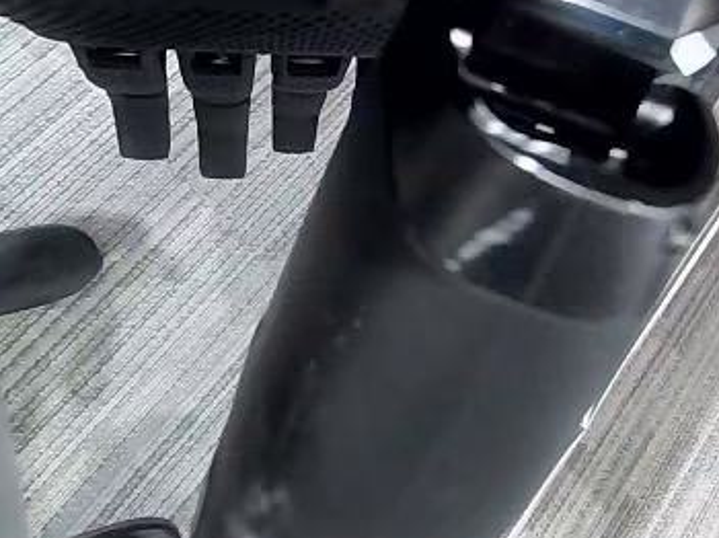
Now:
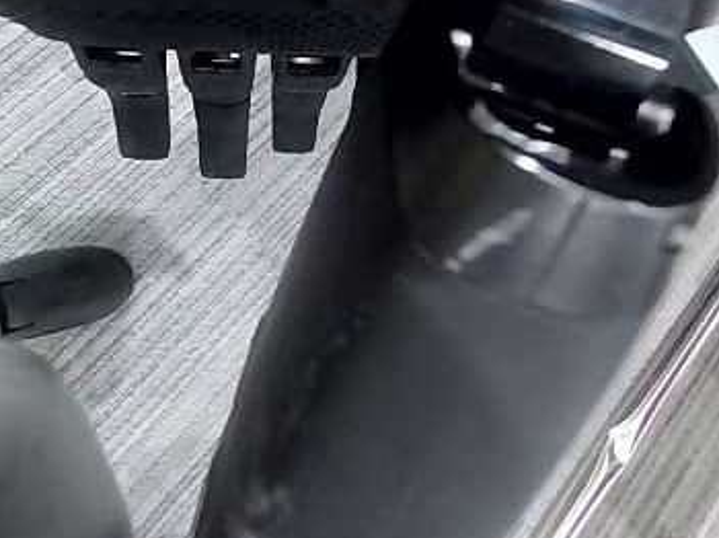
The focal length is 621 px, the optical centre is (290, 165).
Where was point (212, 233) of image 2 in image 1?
[179, 210]
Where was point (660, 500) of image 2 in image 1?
[624, 469]
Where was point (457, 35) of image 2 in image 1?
on the gripper
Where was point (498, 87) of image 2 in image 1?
on the gripper
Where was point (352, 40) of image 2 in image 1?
on the gripper
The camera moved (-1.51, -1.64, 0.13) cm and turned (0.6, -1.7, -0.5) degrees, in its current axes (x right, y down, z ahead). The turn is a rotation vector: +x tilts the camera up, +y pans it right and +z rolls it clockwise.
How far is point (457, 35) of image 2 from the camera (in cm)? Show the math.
In image 1: it moves with the camera, so can't triangulate
Estimated depth ≈ 6.1 cm
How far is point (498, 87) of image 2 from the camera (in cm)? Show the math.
In image 1: it moves with the camera, so can't triangulate
Estimated depth ≈ 6.1 cm
